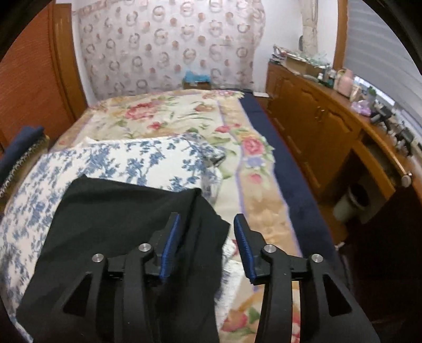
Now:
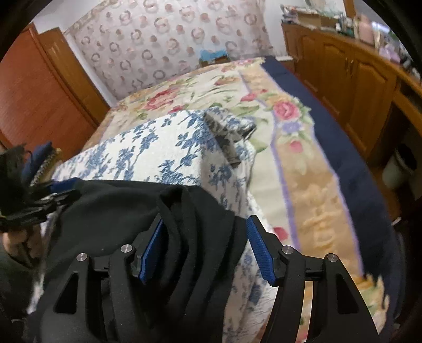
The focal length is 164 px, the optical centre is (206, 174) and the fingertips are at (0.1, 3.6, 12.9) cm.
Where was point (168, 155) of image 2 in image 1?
[176, 173]
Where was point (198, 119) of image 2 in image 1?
[198, 151]
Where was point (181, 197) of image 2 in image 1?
[196, 199]
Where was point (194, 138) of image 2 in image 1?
[196, 165]
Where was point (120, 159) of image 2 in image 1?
[130, 167]
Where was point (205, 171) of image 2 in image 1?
[203, 189]
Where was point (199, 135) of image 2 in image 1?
[199, 163]
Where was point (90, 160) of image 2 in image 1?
[91, 159]
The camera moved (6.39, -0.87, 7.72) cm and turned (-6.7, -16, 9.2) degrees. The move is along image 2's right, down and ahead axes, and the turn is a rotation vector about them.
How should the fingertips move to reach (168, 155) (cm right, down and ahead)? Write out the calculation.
Match in image 1: (176, 173)
Lens distortion: small
With the camera's turn undone = (176, 173) rotated by (6.7, 16, -9.2) degrees = (221, 155)
Disparity in x = 221 - 168 = 53 px
Pixels from centre = 221 - 206 = 15 px
Depth = (focal length · move right - pixels from centre · move ahead) / disparity = (164 · 6.39 - 15 · 7.72) / 53 = (1047.96 - 115.8) / 53 = 932.16 / 53 = 17.6 cm
Right of the camera ≈ -4.1 cm
Down from the camera ≈ -2.2 cm
Offset = (right, down, depth) - fingertips = (-4.1, -2.2, 17.6) - (0.1, 3.6, 12.9) = (-4.2, -5.8, 4.7) cm
Between the fingers? no
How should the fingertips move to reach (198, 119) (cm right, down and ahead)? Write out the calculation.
Match in image 1: (198, 151)
Lens distortion: small
With the camera's turn undone = (198, 151) rotated by (6.7, 16, -9.2) degrees = (239, 128)
Disparity in x = 239 - 198 = 41 px
Pixels from centre = 239 - 206 = 33 px
Depth = (focal length · move right - pixels from centre · move ahead) / disparity = (164 · 6.39 - 33 · 7.72) / 41 = (1047.96 - 254.76) / 41 = 793.2 / 41 = 19.3 cm
Right of the camera ≈ -0.9 cm
Down from the camera ≈ -6.9 cm
Offset = (right, down, depth) - fingertips = (-0.9, -6.9, 19.3) - (0.1, 3.6, 12.9) = (-1.0, -10.5, 6.4) cm
Between the fingers? no
